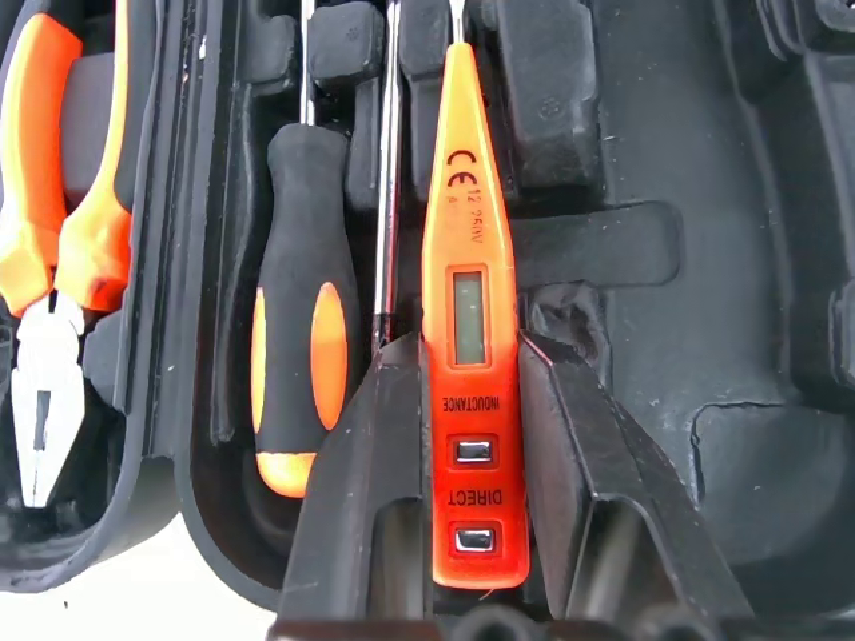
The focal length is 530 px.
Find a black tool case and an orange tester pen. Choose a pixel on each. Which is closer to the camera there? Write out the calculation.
Black tool case: pixel (641, 175), depth ≈ 11.5 cm
Orange tester pen: pixel (468, 307), depth ≈ 9.1 cm
Compare the depths: 9.1 < 11.5
Answer: orange tester pen
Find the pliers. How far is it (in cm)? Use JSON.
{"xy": [47, 387], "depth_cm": 12.3}
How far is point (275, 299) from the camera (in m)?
0.11
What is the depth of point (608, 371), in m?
0.11
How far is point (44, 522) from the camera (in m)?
0.12
